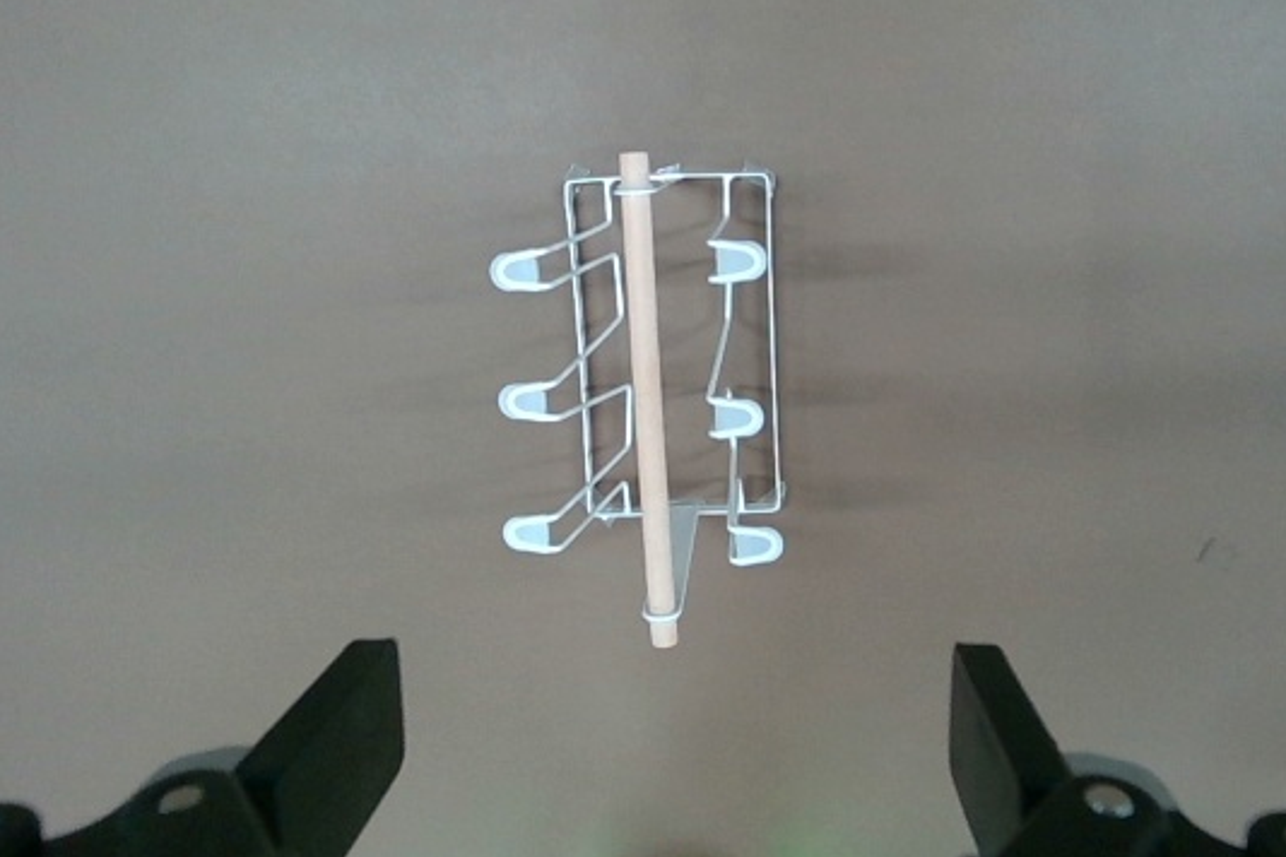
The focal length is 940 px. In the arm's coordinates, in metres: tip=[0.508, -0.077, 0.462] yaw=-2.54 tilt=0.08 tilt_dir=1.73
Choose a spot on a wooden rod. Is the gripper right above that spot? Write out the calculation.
Wooden rod: pixel (634, 162)
Where the gripper would land: (742, 332)
Error right in the picture ≈ -0.043 m
Error up in the picture ≈ 0.105 m
Picture right, in the arm's axes = (cos(yaw), sin(yaw)) = (cos(-2.54), sin(-2.54)) = (-0.824, -0.566)
Picture up, in the arm's axes = (-sin(yaw), cos(yaw)) = (0.566, -0.824)
Move = error right · picture right + error up · picture up = -0.043 · (-0.824, -0.566) + 0.105 · (0.566, -0.824) = (0.095, -0.062) m
Target = tip + move = (0.508, -0.077) + (0.095, -0.062) = (0.603, -0.139) m
Length of the move = √(0.095² + (-0.062)²) = 0.113 m
Lined up (within 0.02 m)? 0.113 ≥ 0.02, so no
